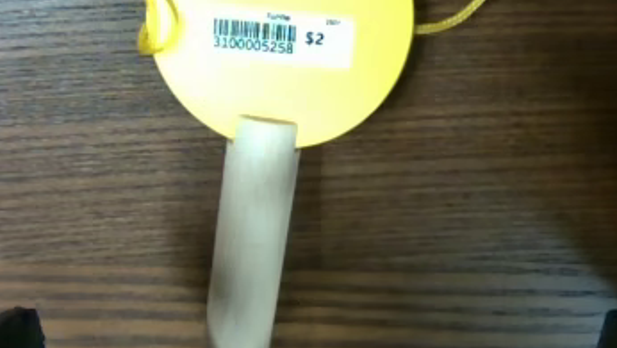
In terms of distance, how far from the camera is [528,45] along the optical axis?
0.12 meters

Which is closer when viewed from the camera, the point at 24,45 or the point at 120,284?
the point at 24,45

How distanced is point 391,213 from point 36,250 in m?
0.08

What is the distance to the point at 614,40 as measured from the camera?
0.12 metres

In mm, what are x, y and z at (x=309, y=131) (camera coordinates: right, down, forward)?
(0, -8, 114)

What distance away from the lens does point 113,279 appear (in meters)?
0.14

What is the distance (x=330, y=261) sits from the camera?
0.452ft

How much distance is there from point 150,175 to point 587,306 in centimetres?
10.8

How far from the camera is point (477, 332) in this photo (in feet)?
0.47

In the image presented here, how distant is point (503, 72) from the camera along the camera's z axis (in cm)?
12.0

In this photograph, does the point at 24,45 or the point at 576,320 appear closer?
the point at 24,45

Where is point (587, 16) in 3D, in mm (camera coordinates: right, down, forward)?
(57, -32, 115)

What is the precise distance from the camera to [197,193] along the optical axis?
13.2cm

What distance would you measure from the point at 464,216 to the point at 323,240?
3.3cm

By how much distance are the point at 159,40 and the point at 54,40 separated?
2.7 centimetres

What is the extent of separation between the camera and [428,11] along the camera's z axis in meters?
0.12

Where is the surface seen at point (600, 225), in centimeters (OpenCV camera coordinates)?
(6.8, 1.2, 13.3)

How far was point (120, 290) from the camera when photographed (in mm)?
142
